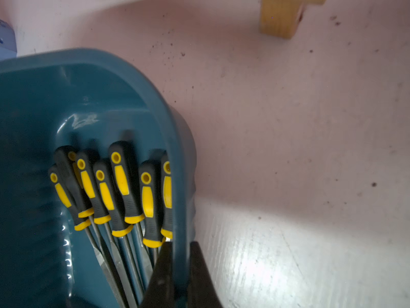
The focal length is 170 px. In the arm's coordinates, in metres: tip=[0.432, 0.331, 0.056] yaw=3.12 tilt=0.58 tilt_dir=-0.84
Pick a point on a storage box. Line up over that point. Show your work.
Storage box: at (7, 160)
Going straight down, the gripper lands at: (208, 223)
Offset right in the picture ≈ -0.166 m
Offset up in the picture ≈ 0.041 m
Picture right, in the arm's axes = (cos(yaw), sin(yaw)) = (cos(3.12), sin(3.12)) = (-1.000, 0.022)
Picture up, in the arm's axes = (-sin(yaw), cos(yaw)) = (-0.022, -1.000)
Move = offset right × picture right + offset up × picture up = -0.166 × (-1.000, 0.022) + 0.041 × (-0.022, -1.000) = (0.165, -0.045) m
Target = tip + move = (0.432, 0.331) + (0.165, -0.045) = (0.597, 0.286) m
Distance to move = √(0.165² + (-0.045)²) = 0.171 m
Lined up to begin with (within 0.02 m)? 0.171 ≥ 0.02, so no
